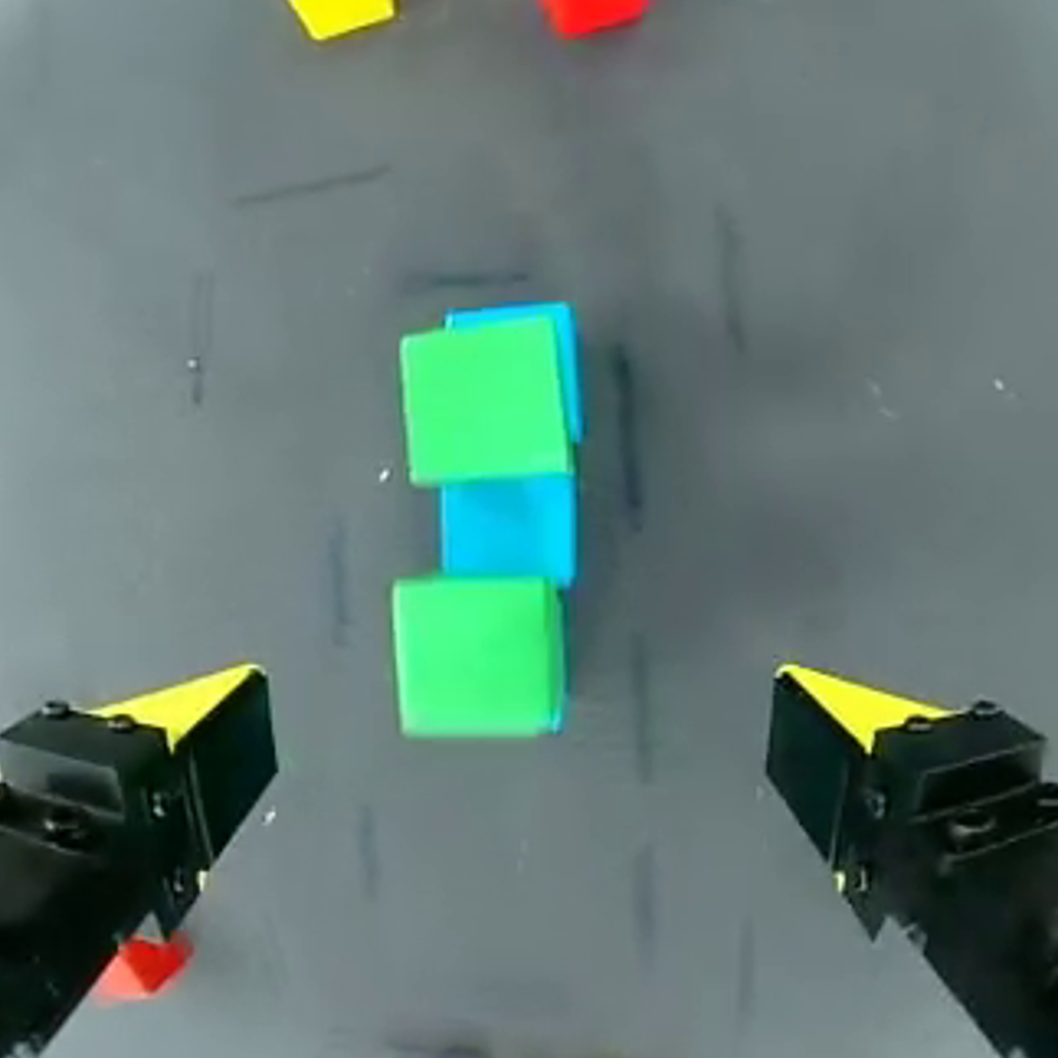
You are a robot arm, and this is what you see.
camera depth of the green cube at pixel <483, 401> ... 13 centimeters
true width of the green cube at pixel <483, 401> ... 3 centimeters
